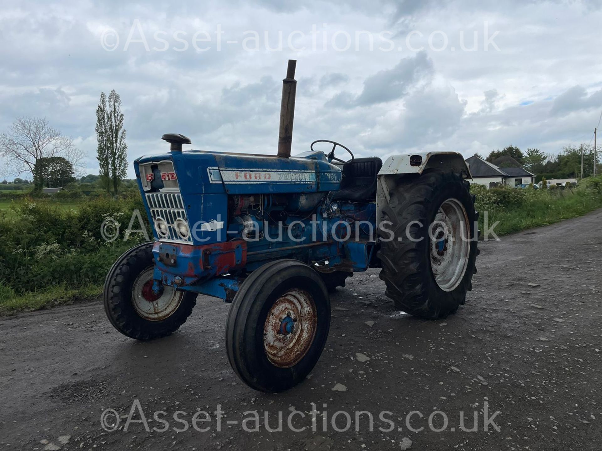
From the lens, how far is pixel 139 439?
2.41 meters

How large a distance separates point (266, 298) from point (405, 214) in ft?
5.58

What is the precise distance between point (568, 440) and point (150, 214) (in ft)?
10.3

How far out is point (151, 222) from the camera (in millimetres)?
3434

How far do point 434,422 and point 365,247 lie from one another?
1.78 m

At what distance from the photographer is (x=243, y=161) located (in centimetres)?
329

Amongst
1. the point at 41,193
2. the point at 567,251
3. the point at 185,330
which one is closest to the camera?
the point at 185,330

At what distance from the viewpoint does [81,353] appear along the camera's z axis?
3.66 metres

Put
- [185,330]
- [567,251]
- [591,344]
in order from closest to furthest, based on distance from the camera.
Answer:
[591,344] → [185,330] → [567,251]

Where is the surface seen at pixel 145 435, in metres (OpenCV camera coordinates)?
(-0.88, 1.19, 2.44)

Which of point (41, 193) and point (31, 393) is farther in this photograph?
point (41, 193)

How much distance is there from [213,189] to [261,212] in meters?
0.54

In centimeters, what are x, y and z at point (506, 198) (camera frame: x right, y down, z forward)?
(660, -86, 1378)

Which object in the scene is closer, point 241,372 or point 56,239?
point 241,372

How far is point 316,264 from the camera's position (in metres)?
4.15

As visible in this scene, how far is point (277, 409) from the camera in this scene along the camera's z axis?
2672 mm

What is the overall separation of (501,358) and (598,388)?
625mm

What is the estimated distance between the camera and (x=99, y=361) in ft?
11.4

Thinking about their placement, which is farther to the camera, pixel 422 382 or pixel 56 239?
pixel 56 239

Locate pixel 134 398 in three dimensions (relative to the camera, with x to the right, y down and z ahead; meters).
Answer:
(-1.11, 1.15, 2.87)

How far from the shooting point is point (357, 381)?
3.00 meters

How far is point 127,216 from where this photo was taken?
804 cm

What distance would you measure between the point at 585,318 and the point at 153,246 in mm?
3990
